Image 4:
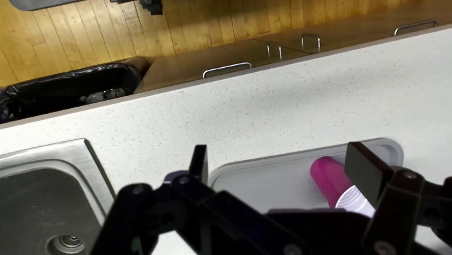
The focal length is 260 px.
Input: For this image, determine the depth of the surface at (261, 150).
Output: 48.5 cm
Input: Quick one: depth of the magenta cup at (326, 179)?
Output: 45.9 cm
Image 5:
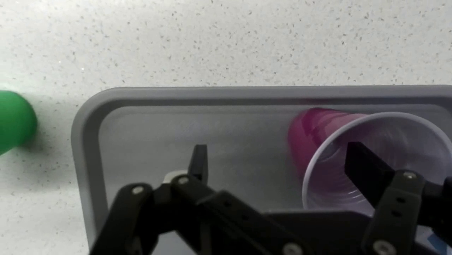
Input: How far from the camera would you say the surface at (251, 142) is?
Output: 27.2 cm
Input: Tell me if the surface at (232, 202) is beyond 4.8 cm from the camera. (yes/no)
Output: yes
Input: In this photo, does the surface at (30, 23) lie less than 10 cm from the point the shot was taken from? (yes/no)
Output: no
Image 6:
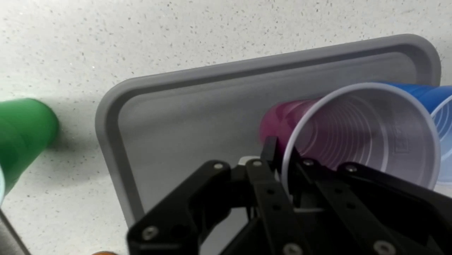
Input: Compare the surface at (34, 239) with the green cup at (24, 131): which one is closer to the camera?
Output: the green cup at (24, 131)
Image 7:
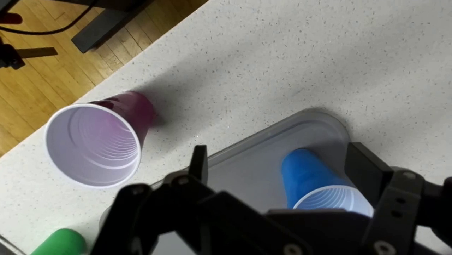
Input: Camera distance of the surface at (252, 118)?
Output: 36.8 cm
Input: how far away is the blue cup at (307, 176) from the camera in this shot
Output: 30.5 cm
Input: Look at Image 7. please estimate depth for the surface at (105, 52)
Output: 118.2 cm
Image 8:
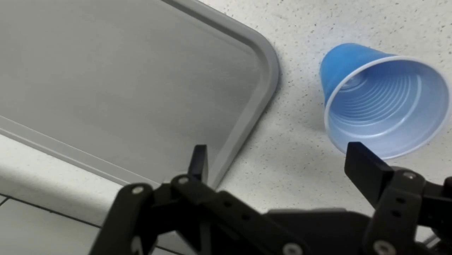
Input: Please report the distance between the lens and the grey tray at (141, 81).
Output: 34.2 cm
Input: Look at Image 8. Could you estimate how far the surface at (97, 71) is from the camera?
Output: 34.3 cm
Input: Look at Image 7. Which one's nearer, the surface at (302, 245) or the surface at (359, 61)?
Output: the surface at (302, 245)
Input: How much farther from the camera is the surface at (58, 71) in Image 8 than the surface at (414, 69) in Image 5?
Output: 9.4 cm
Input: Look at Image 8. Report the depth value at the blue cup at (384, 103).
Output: 26.6 cm
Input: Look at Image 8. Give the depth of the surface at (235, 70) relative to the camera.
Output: 32.1 cm
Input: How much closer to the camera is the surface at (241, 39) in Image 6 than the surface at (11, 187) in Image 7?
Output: 11.4 cm
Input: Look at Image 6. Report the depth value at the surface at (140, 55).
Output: 28.2 cm
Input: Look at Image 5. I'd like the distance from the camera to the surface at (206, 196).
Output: 9.9 cm
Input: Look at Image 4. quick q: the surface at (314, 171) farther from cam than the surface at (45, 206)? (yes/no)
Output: no
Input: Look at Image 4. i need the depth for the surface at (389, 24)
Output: 80.0 cm
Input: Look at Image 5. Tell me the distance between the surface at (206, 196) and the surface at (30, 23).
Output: 26.1 cm
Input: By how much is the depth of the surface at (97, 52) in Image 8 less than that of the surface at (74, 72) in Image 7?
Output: 88.3 cm
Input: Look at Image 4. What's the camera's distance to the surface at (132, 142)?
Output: 43.6 cm
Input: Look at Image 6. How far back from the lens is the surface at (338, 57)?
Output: 30.3 cm
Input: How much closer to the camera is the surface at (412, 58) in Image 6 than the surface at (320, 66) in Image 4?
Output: 12.3 cm
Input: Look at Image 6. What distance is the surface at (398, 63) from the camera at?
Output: 32.1 cm
